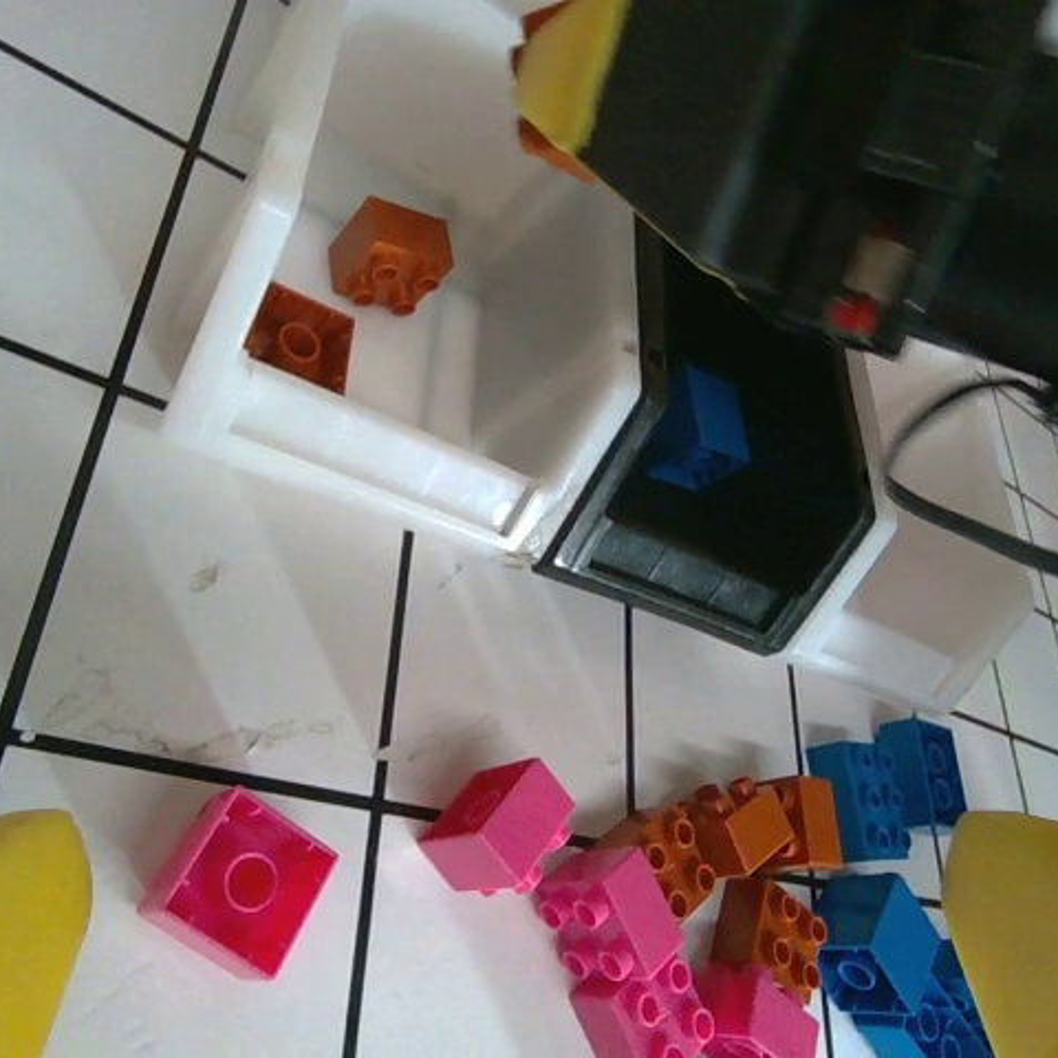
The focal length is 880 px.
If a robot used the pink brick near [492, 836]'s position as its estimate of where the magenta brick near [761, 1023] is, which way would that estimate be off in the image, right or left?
Left.

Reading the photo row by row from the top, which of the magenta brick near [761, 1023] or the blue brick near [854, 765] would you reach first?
The blue brick.

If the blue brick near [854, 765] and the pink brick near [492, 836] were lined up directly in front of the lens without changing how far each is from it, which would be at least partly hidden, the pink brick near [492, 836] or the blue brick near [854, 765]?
The blue brick.

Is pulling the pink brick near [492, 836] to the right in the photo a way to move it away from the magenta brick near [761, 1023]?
No.

